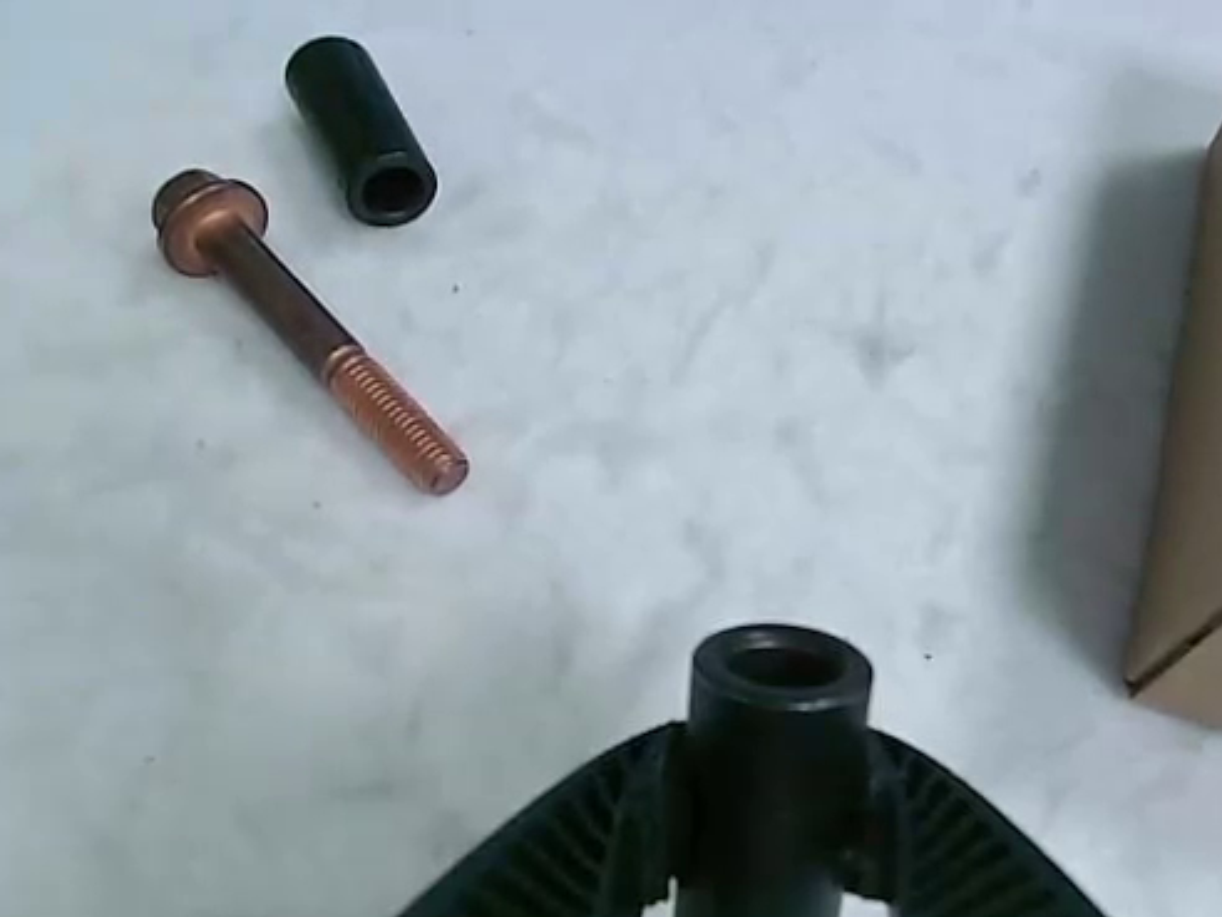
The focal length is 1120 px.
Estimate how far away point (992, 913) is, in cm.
9.9
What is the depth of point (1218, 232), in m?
0.23
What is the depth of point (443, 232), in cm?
22.6
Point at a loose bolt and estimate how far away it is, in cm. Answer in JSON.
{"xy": [309, 329], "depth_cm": 19.7}
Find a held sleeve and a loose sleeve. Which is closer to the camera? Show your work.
Held sleeve: at (771, 806), depth ≈ 12.0 cm
Loose sleeve: at (358, 127), depth ≈ 21.0 cm
Depths: 12.0 < 21.0
Closer: held sleeve
